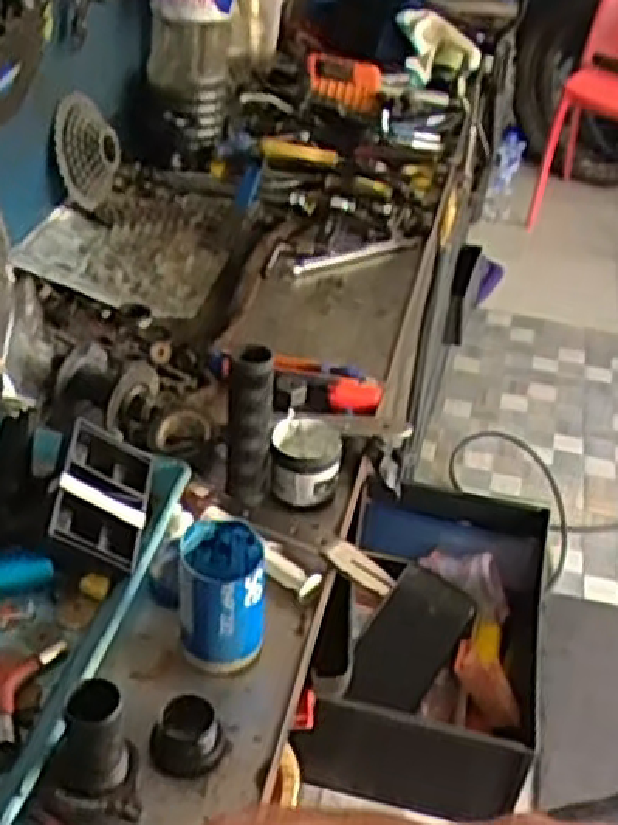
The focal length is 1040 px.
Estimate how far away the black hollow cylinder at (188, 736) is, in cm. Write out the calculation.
Edges: (188, 693), (188, 779)
Actual size ≈ 5.1 cm
Size in the image = 779 - 693 = 86 px
Depth = focal length × actual size / size in the image = 1040 × 5.1 / 86 = 61.7 cm
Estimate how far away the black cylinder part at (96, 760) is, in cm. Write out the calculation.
Edges: (92, 678), (97, 824)
Actual size ≈ 8.1 cm
Size in the image = √((97 - 92)² + (824 - 678)²) = 146 px
Depth = focal length × actual size / size in the image = 1040 × 8.1 / 146 = 57.7 cm
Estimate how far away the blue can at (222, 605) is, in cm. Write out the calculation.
Edges: (222, 519), (222, 674)
Actual size ≈ 10.0 cm
Size in the image = 674 - 519 = 155 px
Depth = focal length × actual size / size in the image = 1040 × 10.0 / 155 = 67.1 cm
